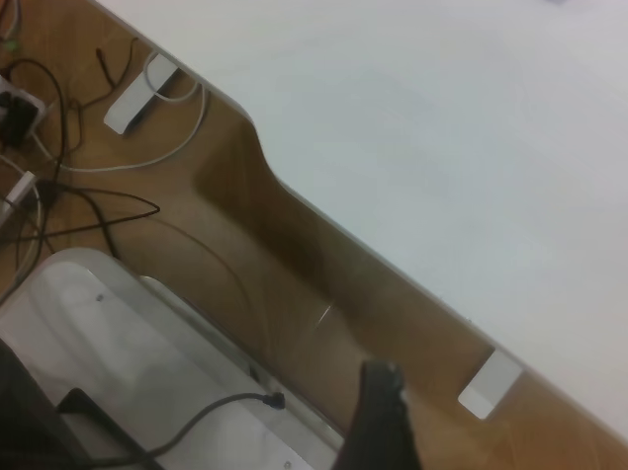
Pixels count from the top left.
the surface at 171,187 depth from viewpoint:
57.5 inches
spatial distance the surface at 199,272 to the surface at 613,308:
44.0 inches
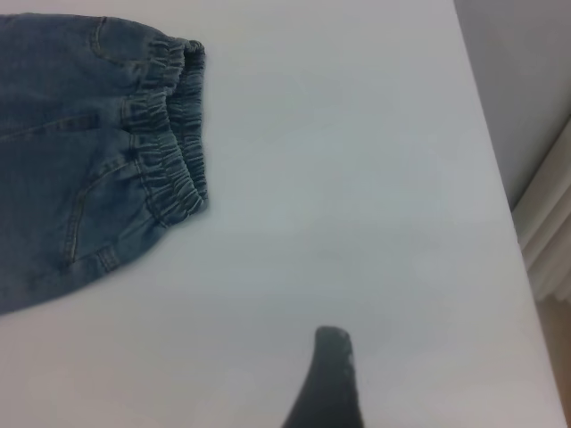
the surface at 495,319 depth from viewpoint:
17.5 inches
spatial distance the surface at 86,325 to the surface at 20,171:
6.8 inches
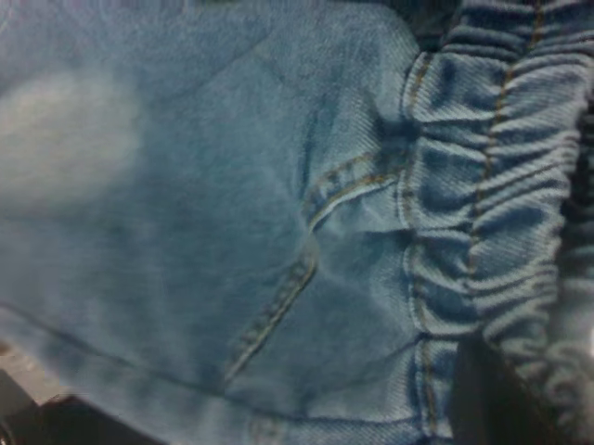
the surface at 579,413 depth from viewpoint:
4.3 inches
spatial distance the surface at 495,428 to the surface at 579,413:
1.2 inches
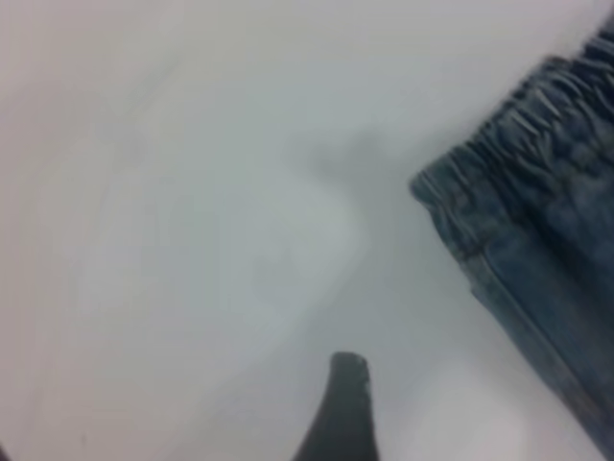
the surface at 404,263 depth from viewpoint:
13.1 inches
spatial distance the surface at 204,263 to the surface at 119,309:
3.2 inches
